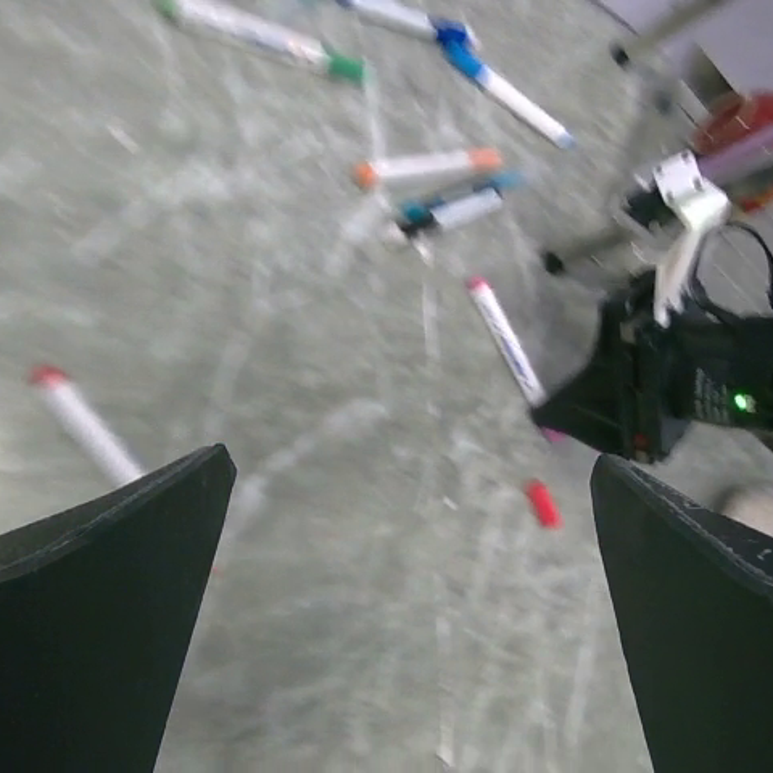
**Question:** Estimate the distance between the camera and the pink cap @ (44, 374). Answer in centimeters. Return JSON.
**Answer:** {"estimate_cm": 26.1}

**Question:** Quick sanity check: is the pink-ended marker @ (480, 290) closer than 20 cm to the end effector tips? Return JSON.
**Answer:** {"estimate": false}

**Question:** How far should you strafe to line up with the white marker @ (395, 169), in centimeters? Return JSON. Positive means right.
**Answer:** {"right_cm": -2.2}

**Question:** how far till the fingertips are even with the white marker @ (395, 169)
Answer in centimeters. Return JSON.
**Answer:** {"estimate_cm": 27.1}

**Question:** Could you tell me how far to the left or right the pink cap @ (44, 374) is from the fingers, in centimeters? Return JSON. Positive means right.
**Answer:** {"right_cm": -15.8}

